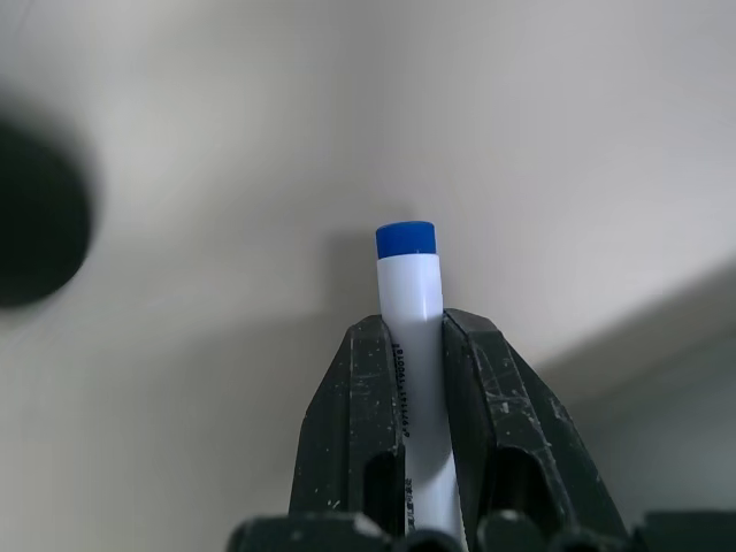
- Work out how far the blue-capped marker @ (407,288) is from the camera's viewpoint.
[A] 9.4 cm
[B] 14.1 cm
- A
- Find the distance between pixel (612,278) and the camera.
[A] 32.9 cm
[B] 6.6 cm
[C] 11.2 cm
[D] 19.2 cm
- C
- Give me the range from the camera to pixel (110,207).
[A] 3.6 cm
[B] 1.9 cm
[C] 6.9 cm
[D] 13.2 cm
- D
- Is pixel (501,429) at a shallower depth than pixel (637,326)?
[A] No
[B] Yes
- B
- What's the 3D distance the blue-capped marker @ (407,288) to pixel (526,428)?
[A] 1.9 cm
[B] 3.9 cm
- B
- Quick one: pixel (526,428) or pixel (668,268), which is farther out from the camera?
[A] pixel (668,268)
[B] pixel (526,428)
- A
